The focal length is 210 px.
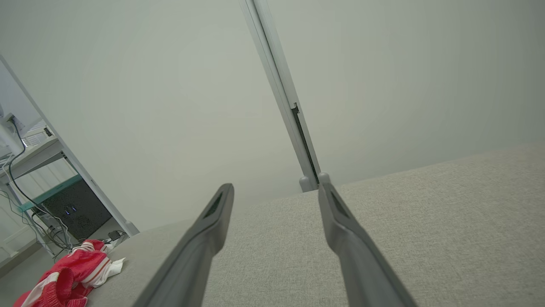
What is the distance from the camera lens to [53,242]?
1523 mm

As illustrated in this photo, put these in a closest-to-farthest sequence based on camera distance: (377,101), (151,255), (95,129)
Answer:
1. (151,255)
2. (377,101)
3. (95,129)

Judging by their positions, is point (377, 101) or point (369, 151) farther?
point (369, 151)

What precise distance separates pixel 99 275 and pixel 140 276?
107 millimetres

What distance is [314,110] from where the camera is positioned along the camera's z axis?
2.153 ft

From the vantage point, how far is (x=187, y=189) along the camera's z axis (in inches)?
35.23

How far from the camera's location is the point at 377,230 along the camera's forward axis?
10.78 inches

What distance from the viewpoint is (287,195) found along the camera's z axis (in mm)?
814

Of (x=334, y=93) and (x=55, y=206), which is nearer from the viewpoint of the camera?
(x=334, y=93)

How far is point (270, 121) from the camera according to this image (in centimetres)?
70.2

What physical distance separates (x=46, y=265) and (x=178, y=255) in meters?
2.37

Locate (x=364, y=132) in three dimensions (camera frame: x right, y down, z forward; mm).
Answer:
(287, -119, 656)

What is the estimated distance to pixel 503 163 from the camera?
30.5cm

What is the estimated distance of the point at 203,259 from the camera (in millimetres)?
71

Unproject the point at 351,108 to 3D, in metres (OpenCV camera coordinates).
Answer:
(0.237, -0.188, 0.632)

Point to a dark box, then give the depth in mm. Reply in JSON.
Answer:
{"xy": [73, 209], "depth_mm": 1605}

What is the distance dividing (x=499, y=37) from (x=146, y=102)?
1059 mm

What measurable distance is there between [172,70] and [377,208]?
2.378 ft
